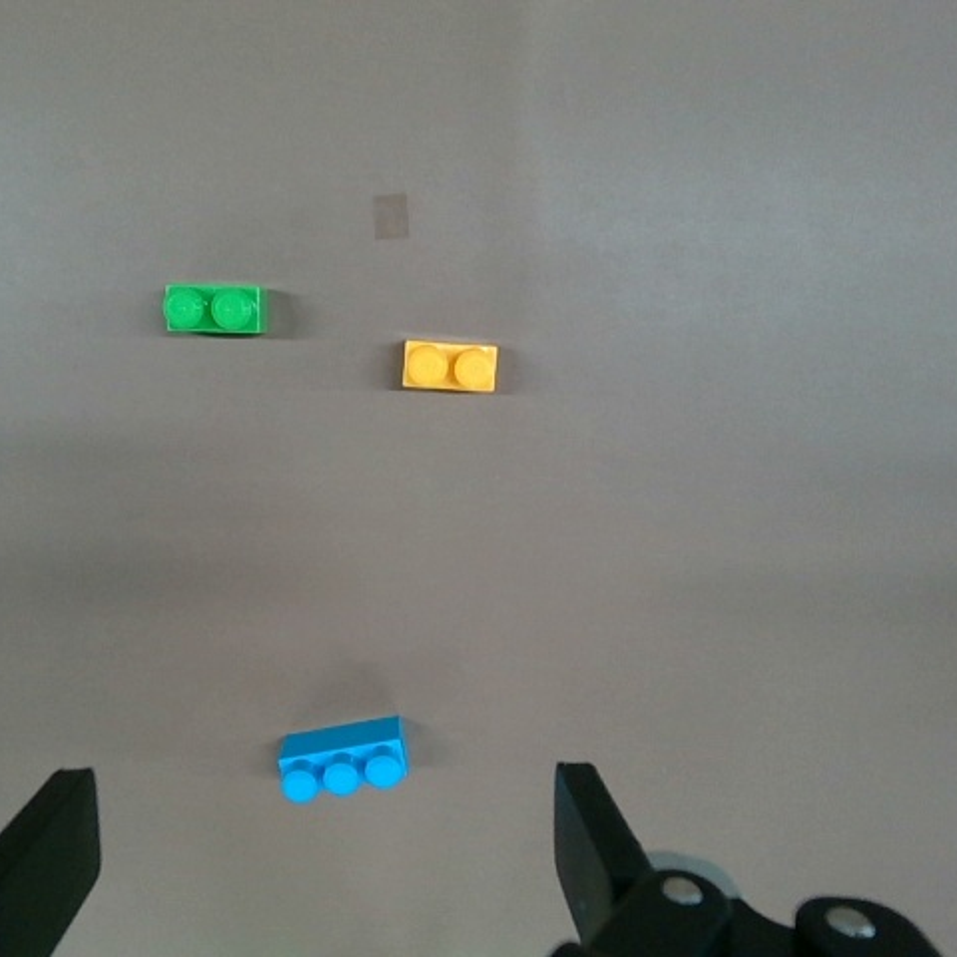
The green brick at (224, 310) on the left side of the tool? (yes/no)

yes

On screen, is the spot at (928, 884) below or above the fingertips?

In the image, the spot at (928, 884) is below the fingertips.

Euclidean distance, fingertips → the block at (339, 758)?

The block at (339, 758) is 17.5 in away.

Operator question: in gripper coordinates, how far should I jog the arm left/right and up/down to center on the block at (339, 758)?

Go 0.8 in to the left and 7.1 in down.

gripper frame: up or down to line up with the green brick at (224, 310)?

The gripper should go up.

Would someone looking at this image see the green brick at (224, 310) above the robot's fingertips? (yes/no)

Yes.

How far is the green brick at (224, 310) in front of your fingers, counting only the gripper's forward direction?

It's 13.9 in.

